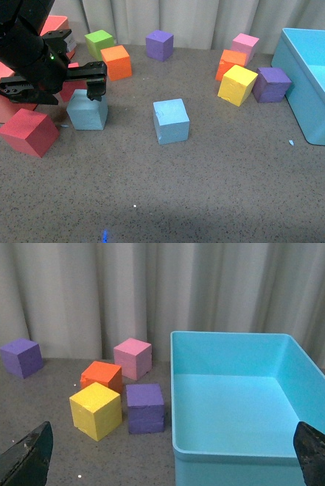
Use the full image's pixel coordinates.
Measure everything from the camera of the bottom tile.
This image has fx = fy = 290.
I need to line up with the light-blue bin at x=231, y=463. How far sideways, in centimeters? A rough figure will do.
9 cm right
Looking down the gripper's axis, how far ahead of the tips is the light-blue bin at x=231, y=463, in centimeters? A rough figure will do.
15 cm
